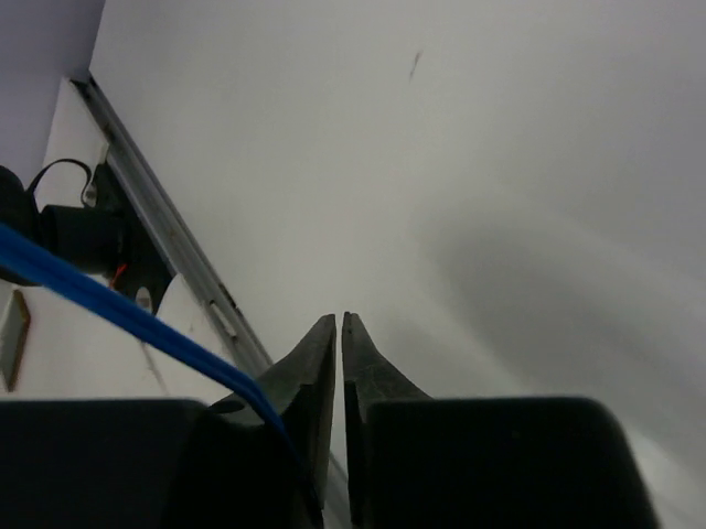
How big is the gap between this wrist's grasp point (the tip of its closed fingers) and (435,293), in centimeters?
5.9

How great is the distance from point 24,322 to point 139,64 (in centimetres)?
46.6

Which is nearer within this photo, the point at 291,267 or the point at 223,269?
the point at 291,267

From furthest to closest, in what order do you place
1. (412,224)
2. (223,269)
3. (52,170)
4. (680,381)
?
(52,170) > (223,269) > (412,224) > (680,381)

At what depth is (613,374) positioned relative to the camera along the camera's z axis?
5.74 inches

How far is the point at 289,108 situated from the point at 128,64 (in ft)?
0.867

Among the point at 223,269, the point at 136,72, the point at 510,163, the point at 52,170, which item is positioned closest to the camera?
the point at 510,163

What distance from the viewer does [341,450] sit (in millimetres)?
222

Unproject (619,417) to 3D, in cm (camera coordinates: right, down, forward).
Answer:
(2.0, 1.1, 3.3)

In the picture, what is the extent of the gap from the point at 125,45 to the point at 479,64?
1.304 feet

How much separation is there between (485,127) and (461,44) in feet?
0.130

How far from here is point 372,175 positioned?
216 millimetres

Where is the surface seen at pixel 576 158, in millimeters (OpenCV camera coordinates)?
(79, -39, 154)

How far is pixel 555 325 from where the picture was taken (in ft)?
0.520

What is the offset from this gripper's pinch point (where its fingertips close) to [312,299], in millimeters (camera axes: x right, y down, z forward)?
(-18, -2, 95)

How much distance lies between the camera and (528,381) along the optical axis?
164mm

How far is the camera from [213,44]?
12.50 inches

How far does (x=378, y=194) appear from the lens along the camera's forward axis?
214 mm

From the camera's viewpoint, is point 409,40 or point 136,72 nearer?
point 409,40

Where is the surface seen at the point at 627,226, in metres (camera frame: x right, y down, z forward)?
(0.090, -0.014, 0.144)

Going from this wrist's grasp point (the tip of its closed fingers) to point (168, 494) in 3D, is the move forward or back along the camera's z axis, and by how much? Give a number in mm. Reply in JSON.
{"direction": "back", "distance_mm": 115}

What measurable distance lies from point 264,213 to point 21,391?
25.97 inches

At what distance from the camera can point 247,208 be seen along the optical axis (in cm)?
28.5

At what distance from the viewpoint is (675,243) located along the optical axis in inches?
5.31

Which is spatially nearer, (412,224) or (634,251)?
(634,251)

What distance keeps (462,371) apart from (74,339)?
0.511 meters

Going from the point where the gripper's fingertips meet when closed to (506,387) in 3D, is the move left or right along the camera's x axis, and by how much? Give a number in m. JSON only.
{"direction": "right", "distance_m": 0.065}
